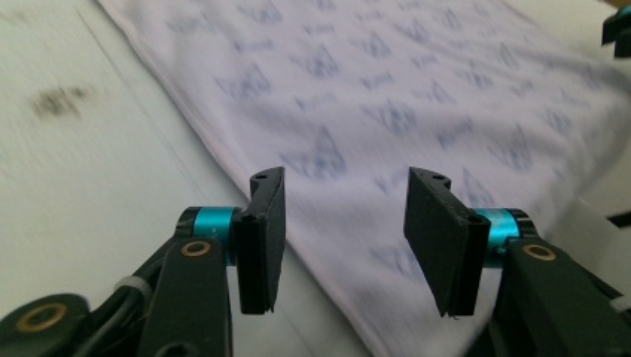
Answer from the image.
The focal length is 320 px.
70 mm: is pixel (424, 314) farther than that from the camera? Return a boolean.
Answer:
True
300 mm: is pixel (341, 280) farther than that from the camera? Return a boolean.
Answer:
False
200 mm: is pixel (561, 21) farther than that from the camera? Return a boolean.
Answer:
True
